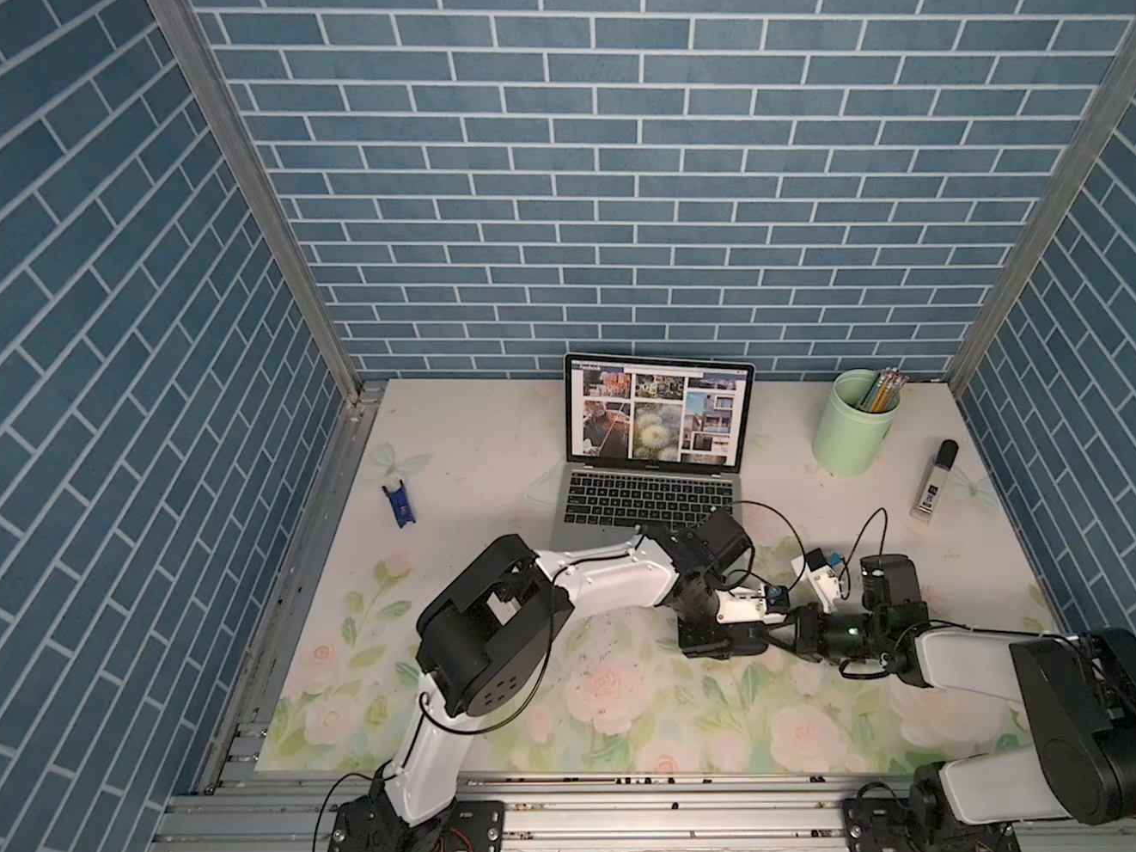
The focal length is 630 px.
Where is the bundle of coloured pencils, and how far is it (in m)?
(882, 394), 1.006 m
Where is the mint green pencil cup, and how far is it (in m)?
(849, 441), 1.059 m
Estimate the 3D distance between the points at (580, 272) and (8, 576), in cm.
80.0
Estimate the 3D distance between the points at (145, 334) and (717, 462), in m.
0.805
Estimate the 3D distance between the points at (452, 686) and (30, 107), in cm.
66.8
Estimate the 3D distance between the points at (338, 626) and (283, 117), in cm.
72.1
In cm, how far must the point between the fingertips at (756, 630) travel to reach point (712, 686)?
9.7
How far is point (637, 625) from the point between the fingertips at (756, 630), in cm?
17.0
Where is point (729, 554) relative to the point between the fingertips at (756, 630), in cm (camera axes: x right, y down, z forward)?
-5.6, -12.7, -11.6
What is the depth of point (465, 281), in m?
1.083
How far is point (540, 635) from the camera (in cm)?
50.3
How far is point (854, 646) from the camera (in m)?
0.790
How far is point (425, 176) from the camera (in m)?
0.942
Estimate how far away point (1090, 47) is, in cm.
81.7
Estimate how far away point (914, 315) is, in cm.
114.4
